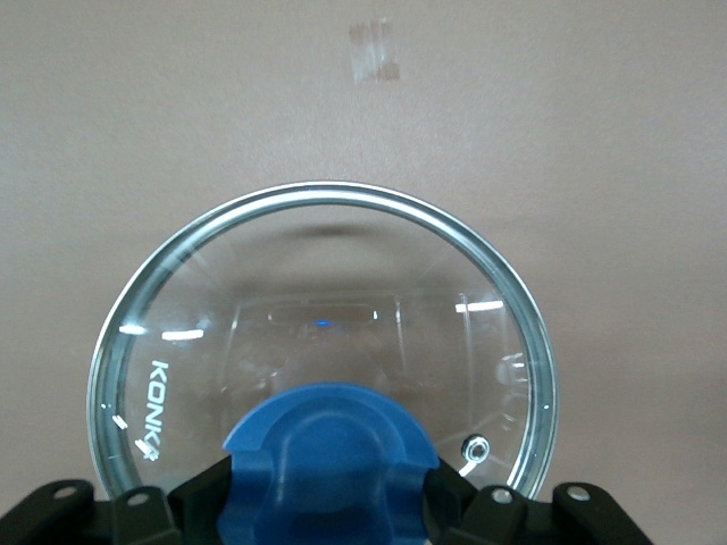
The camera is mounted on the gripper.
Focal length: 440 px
Question: What depth does the camera see the lid at (329, 329) at?
A) 0.236 m
B) 0.129 m
Answer: A

Question: If I drew a straight line from the lid at (329, 329) to the surface at (532, 285), how long would it be?
A) 0.114 m
B) 0.057 m
C) 0.231 m
Answer: A

Question: between the surface at (362, 461) and the surface at (170, 141) which is further from camera
A) the surface at (170, 141)
B) the surface at (362, 461)
Answer: A

Question: depth from camera for the surface at (461, 462)
A) 0.026 m
B) 0.112 m
C) 0.054 m
D) 0.231 m
Answer: D

Question: the camera and the surface at (366, 100) more than 0.1 m apart?
A) Yes
B) No
Answer: A

Question: distance from camera to the surface at (151, 100)?
A) 0.424 m
B) 0.223 m
Answer: B

Question: Tell me the distance from the viewpoint to the surface at (532, 285).
A) 0.904 m
B) 0.470 m
C) 0.244 m
Answer: C

Question: Work out how far the surface at (180, 124) is from the camera's viewpoint.
A) 0.442 m
B) 0.867 m
C) 0.225 m
Answer: C

